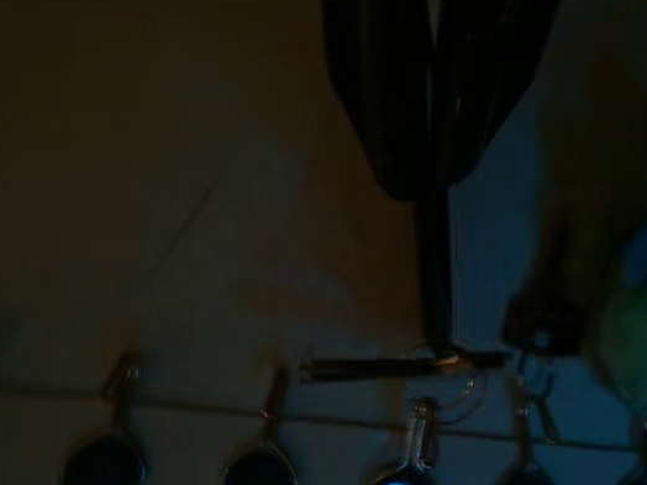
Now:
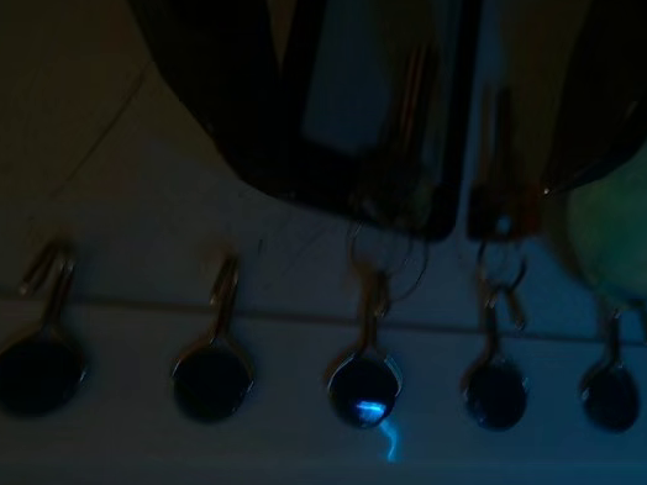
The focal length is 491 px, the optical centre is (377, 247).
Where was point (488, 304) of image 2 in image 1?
[521, 412]
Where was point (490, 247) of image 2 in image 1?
[529, 358]
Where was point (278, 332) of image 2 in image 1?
[322, 437]
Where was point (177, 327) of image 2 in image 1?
[229, 430]
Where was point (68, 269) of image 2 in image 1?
[135, 375]
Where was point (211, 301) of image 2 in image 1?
[261, 406]
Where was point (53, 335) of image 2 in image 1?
[119, 436]
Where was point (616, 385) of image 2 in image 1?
out of view
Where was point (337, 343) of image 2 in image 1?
[376, 449]
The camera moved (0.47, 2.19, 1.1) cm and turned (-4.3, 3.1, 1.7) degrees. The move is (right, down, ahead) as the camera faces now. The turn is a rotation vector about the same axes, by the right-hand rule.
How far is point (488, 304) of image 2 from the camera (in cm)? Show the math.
Same point in image 1: (521, 412)
Lens distortion: small
Corrected for the turn = (521, 412) rotated by (4.3, -3.1, -1.7) degrees = (494, 366)
Shift in y = 366 - 304 = 62 px
Pixels from centre = 366 - 247 = 119 px
Depth = (focal length × move down - pixels from centre × move ahead) / shift = (491 × 2.19 - 119 × 1.1) / 62 = (1075.29 - 130.9) / 62 = 944.39 / 62 = 15.2 cm
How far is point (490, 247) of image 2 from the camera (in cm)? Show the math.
Same point in image 1: (529, 358)
Lens distortion: small
Corrected for the turn = (529, 358) rotated by (4.3, -3.1, -1.7) degrees = (501, 314)
Shift in y = 314 - 247 = 67 px
Pixels from centre = 314 - 247 = 67 px
Depth = (focal length × move down - pixels from centre × move ahead) / shift = (491 × 2.19 - 67 × 1.1) / 67 = (1075.29 - 73.7) / 67 = 1001.59 / 67 = 14.9 cm
